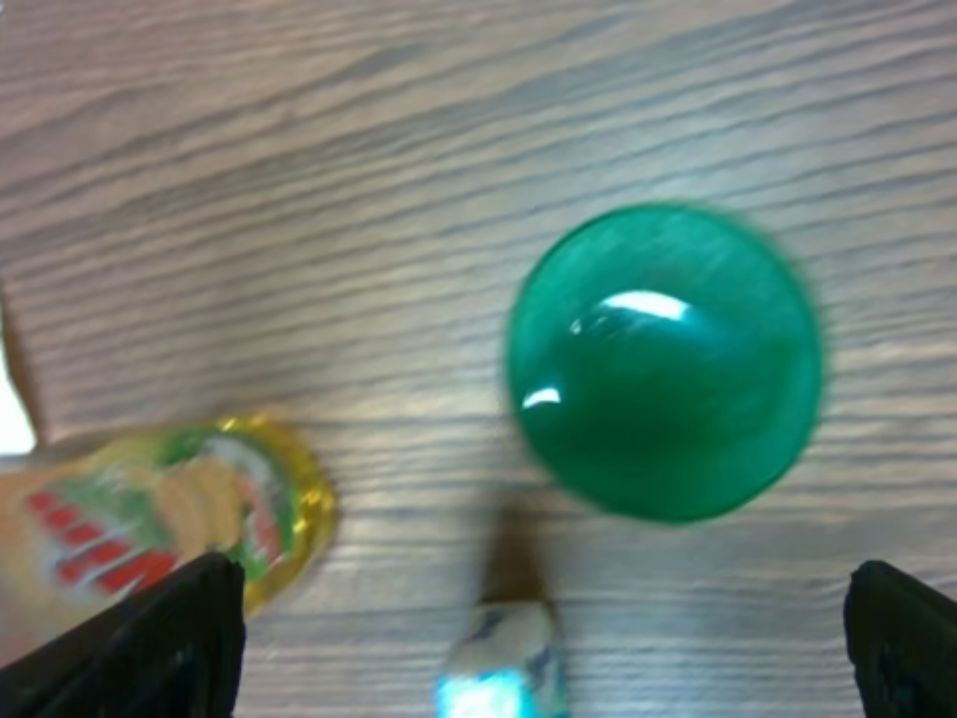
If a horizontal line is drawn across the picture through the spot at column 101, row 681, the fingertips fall above it.
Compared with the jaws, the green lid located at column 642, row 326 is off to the right.
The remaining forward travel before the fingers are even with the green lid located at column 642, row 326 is 5 cm.
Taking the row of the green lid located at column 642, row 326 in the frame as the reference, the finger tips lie below it.
